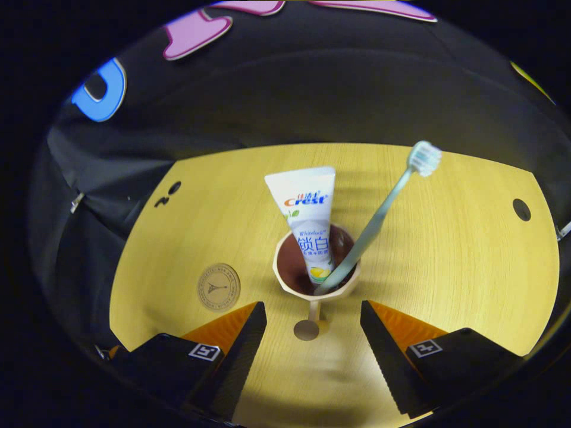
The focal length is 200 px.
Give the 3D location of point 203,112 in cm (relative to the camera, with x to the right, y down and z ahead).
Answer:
(-18.2, -24.1, 32.3)

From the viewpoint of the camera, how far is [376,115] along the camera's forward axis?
25.6 cm

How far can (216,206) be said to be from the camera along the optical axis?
0.39 metres

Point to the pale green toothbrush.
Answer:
(380, 220)

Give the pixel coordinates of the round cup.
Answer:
[291,268]

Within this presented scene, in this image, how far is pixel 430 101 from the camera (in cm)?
17.7

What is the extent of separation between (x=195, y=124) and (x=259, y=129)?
0.521 feet

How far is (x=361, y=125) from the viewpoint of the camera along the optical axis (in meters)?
0.29

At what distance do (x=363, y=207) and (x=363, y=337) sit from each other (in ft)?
0.68

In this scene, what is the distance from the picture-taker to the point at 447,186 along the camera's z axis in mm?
229

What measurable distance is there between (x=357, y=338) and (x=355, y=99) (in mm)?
381

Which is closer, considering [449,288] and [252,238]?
[449,288]

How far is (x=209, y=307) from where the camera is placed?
0.26 m

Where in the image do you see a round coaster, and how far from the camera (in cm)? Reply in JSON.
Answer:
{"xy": [218, 287], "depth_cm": 27.5}

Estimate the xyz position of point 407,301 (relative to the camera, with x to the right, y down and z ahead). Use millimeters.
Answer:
(142, 119, 171)

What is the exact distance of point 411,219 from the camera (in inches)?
8.96

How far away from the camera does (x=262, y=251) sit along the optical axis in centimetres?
28.7

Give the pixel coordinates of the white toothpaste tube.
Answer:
(308, 220)

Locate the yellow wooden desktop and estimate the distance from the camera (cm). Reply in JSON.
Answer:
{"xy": [451, 249], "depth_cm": 17.8}

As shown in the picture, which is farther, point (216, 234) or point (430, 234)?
point (216, 234)

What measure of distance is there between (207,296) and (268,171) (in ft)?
0.98

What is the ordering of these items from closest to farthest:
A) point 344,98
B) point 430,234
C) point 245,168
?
point 430,234 → point 344,98 → point 245,168
